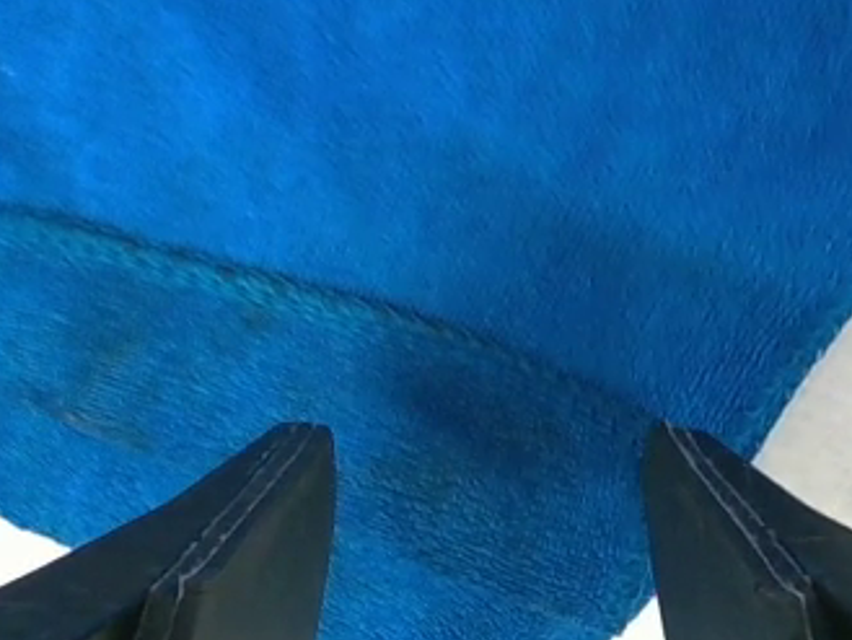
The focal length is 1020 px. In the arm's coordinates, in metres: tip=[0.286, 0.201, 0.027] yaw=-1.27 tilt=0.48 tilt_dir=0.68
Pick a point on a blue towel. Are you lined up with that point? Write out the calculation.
Blue towel: pixel (457, 76)
Spot straight below the gripper: (490, 378)
Gap right in the picture ~ -0.005 m
Gap up in the picture ~ 0.048 m
Picture right, in the arm's axes = (cos(yaw), sin(yaw)) = (cos(-1.27), sin(-1.27)) = (0.296, -0.955)
Picture up, in the arm's axes = (-sin(yaw), cos(yaw)) = (0.955, 0.296)
Move = gap right * picture right + gap up * picture up = -0.005 * (0.296, -0.955) + 0.048 * (0.955, 0.296) = (0.044, 0.019) m
New position = tip + move = (0.286, 0.201) + (0.044, 0.019) = (0.330, 0.220) m
Length of the move = sqrt(0.044**2 + 0.019**2) = 0.048 m
Lined up (within 0.02 m)? 0.048 >= 0.02, so no
